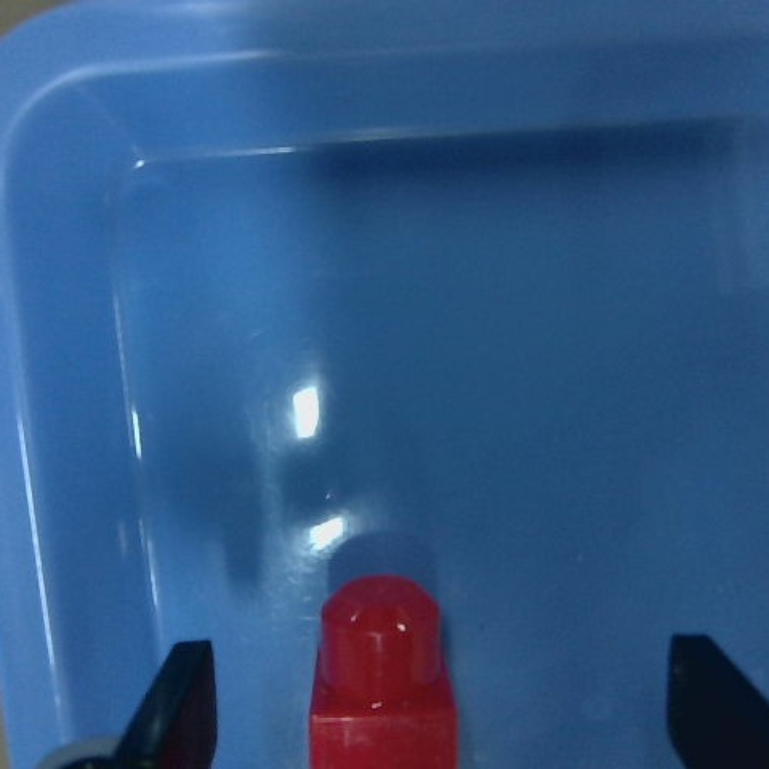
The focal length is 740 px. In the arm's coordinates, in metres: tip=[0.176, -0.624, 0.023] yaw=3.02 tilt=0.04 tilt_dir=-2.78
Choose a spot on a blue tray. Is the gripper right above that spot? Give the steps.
Blue tray: at (491, 303)
Spot straight below the gripper: (436, 653)
Offset right in the picture ≈ 0.016 m
Offset up in the picture ≈ 0.075 m
Picture right, in the arm's axes = (cos(yaw), sin(yaw)) = (cos(3.02), sin(3.02)) = (-0.993, 0.121)
Picture up, in the arm's axes = (-sin(yaw), cos(yaw)) = (-0.121, -0.993)
Move = offset right × picture right + offset up × picture up = 0.016 × (-0.993, 0.121) + 0.075 × (-0.121, -0.993) = (-0.025, -0.073) m
Target = tip + move = (0.176, -0.624) + (-0.025, -0.073) = (0.151, -0.697) m
Distance to move = √((-0.025)² + (-0.073)²) = 0.077 m
Lined up (within 0.02 m)? 0.077 ≥ 0.02, so no
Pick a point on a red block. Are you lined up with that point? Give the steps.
Red block: at (383, 712)
Spot straight below the gripper: (436, 653)
Offset right in the picture ≈ -0.012 m
Offset up in the picture ≈ -0.010 m
Picture right, in the arm's axes = (cos(yaw), sin(yaw)) = (cos(3.02), sin(3.02)) = (-0.993, 0.121)
Picture up, in the arm's axes = (-sin(yaw), cos(yaw)) = (-0.121, -0.993)
Move = offset right × picture right + offset up × picture up = -0.012 × (-0.993, 0.121) + (-0.010) × (-0.121, -0.993) = (0.013, 0.008) m
Target = tip + move = (0.176, -0.624) + (0.013, 0.008) = (0.189, -0.616) m
Distance to move = √(0.013² + 0.008²) = 0.015 m
Lined up (within 0.02 m)? 0.015 < 0.02, so yes
